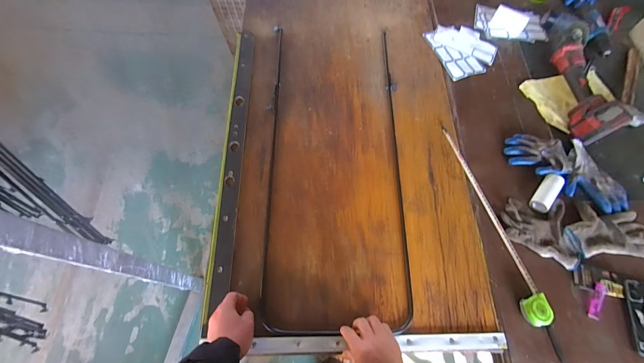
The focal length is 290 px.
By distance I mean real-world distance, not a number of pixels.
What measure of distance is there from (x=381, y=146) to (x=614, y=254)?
59.3 cm

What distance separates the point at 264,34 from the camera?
3.107ft

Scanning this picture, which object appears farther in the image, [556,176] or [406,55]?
[406,55]

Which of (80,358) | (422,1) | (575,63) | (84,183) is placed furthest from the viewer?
(84,183)

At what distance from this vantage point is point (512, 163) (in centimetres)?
77.9

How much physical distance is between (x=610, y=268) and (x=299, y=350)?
733 millimetres

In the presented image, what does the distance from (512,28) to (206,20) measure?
73.45 inches

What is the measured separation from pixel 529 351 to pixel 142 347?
1.430 meters

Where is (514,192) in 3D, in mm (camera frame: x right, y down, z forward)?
(496, 29, 753)

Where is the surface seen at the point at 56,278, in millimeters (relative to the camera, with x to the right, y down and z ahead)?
(-1244, 455, 1371)

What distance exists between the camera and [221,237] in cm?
70.1

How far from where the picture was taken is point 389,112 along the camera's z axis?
2.771 ft

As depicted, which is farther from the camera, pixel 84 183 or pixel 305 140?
pixel 84 183

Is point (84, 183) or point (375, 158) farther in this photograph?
point (84, 183)

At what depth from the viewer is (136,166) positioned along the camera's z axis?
5.068 ft

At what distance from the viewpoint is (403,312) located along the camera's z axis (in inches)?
25.44

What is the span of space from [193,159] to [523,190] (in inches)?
59.07

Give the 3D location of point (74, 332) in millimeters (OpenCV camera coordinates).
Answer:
(-1084, 661, 1285)

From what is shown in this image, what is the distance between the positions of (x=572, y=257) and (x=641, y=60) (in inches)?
32.26

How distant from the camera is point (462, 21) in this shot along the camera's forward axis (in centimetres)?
100.2

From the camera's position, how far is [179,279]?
113.9 cm

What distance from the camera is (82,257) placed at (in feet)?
2.217

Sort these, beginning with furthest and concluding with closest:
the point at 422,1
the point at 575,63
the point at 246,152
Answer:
1. the point at 422,1
2. the point at 575,63
3. the point at 246,152
